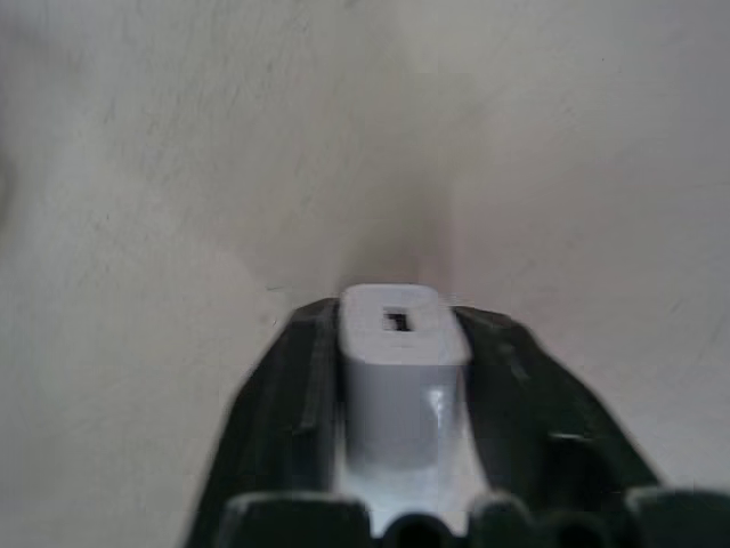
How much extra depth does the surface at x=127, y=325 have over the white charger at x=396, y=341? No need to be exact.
30 mm

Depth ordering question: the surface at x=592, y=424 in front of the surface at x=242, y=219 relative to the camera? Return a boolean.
true

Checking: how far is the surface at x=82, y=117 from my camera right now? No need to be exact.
96 mm

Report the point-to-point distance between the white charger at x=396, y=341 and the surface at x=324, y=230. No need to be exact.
34 mm

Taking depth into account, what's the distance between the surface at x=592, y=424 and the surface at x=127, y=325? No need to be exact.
105 mm

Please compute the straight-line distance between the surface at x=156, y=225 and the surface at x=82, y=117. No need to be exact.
27 mm

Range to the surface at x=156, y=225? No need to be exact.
104 mm

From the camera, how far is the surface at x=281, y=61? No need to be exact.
92 mm

